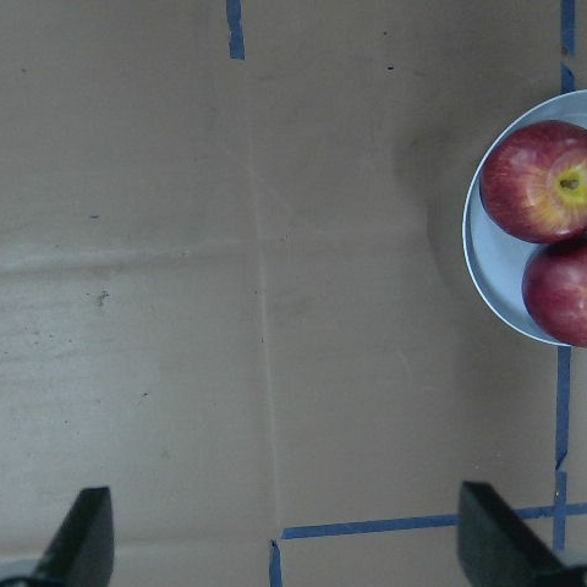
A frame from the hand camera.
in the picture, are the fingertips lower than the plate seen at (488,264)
Yes.
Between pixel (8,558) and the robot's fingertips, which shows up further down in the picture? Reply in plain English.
Pixel (8,558) is further down in the picture.
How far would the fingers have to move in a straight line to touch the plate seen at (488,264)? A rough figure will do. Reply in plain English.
Around 32 centimeters, I'd say.
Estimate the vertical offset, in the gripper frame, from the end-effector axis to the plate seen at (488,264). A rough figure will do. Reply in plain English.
Shift 5 centimeters up.
